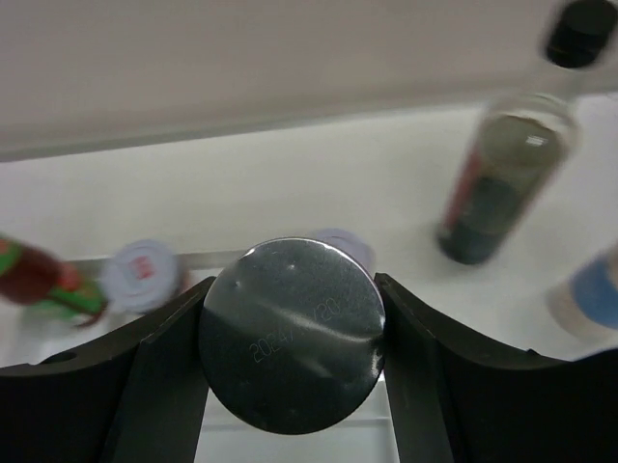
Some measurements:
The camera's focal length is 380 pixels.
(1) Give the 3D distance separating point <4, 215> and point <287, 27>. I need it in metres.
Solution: ~0.435 m
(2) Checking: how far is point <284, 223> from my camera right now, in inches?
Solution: ~17.4 in
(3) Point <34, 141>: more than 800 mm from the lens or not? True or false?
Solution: false
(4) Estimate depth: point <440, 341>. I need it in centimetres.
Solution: ~8.0 cm
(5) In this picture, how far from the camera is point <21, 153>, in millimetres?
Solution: ~550 mm
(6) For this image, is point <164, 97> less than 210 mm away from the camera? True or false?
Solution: false
